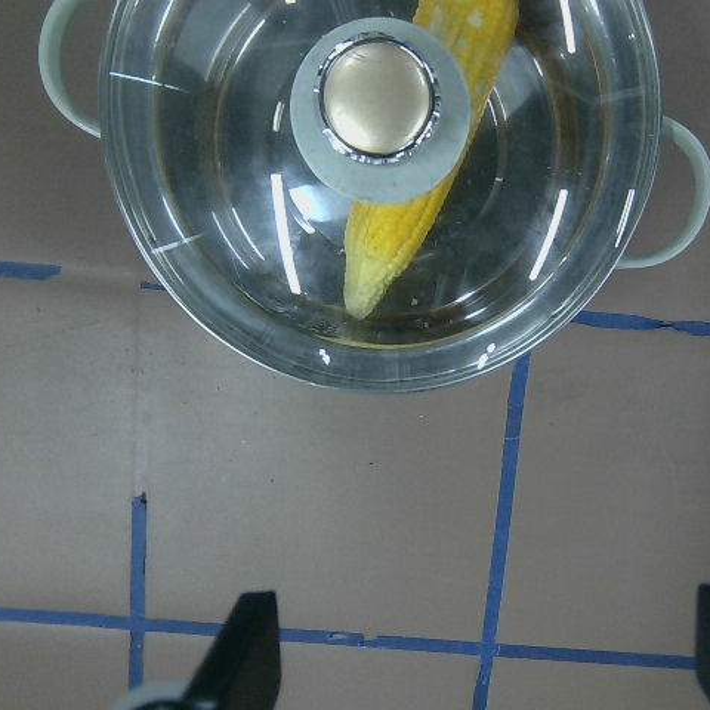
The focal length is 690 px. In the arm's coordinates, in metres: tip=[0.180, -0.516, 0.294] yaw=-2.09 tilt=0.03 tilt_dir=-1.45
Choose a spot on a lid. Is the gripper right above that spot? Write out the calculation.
Lid: at (380, 193)
Going straight down, the gripper lands at: (441, 400)
Offset right in the image: about -0.027 m
Offset up in the image: about 0.110 m
Image right, in the arm's axes = (cos(yaw), sin(yaw)) = (cos(-2.09), sin(-2.09)) = (-0.496, -0.868)
Image up, in the arm's axes = (-sin(yaw), cos(yaw)) = (0.868, -0.496)
Move = offset right * image right + offset up * image up = -0.027 * (-0.496, -0.868) + 0.110 * (0.868, -0.496) = (0.109, -0.031) m
Goal = tip + move = (0.180, -0.516) + (0.109, -0.031) = (0.289, -0.547) m
Length of the move = sqrt(0.109^2 + (-0.031)^2) = 0.113 m
Lined up (within 0.02 m)? 0.113 >= 0.02, so no
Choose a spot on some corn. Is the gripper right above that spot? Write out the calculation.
Corn: at (385, 240)
Going straight down, the gripper lands at: (441, 400)
Offset right in the image: about -0.030 m
Offset up in the image: about 0.098 m
Image right, in the arm's axes = (cos(yaw), sin(yaw)) = (cos(-2.09), sin(-2.09)) = (-0.496, -0.868)
Image up, in the arm's axes = (-sin(yaw), cos(yaw)) = (0.868, -0.496)
Move = offset right * image right + offset up * image up = -0.030 * (-0.496, -0.868) + 0.098 * (0.868, -0.496) = (0.100, -0.023) m
Goal = tip + move = (0.180, -0.516) + (0.100, -0.023) = (0.280, -0.539) m
Length of the move = sqrt(0.100^2 + (-0.023)^2) = 0.103 m
Lined up (within 0.02 m)? 0.103 >= 0.02, so no
